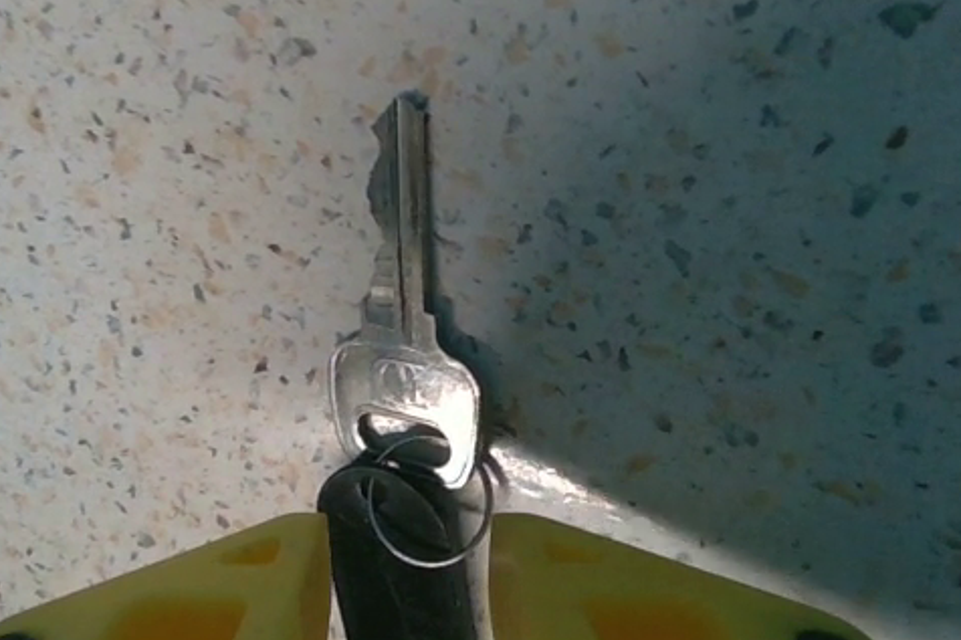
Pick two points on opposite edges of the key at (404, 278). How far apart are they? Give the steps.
Actual span ≈ 4.5 cm
Edge pixels: (404, 95), (404, 422)
Span in pixels = 422 - 95 = 327 px
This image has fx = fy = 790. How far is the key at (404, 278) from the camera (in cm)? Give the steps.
Depth = focal length · actual span / span in pixels = 790 · 4.5 / 327 = 10.9 cm
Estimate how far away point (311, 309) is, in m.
0.116
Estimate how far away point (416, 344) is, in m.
0.108
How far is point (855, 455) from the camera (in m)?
0.088
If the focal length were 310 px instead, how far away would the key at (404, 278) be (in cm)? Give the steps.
Depth = focal length · actual span / span in pixels = 310 · 4.5 / 327 = 4.3 cm
